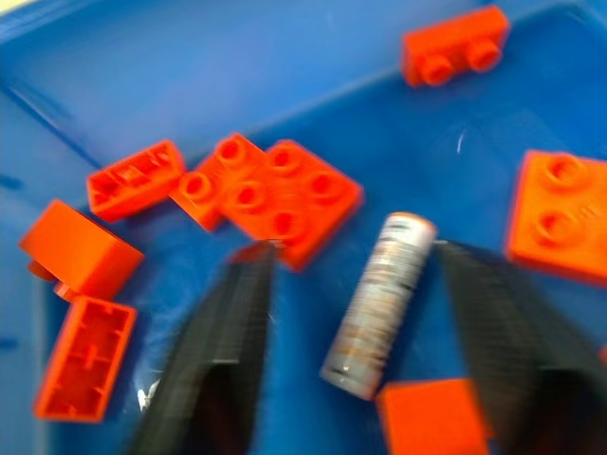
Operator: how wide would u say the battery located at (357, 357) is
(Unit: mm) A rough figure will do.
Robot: 15 mm.
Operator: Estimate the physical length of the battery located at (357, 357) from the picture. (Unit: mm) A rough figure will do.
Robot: 55 mm.
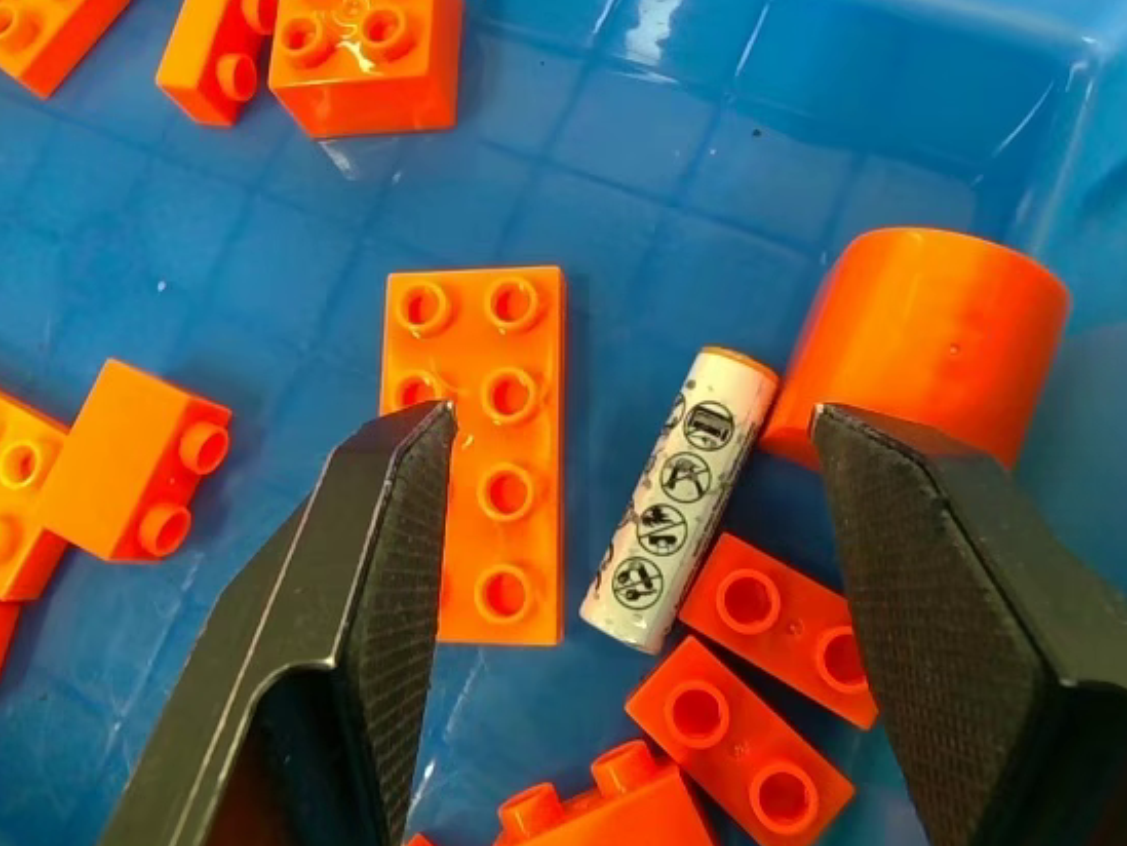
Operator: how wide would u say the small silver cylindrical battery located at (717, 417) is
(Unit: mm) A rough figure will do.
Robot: 14 mm.
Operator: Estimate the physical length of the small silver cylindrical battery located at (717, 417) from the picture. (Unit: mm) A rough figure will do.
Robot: 49 mm.
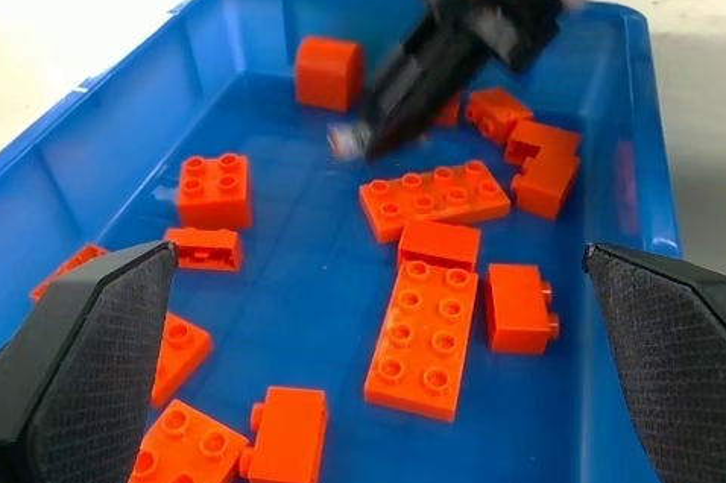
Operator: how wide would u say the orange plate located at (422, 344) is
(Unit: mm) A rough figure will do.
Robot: 30 mm.
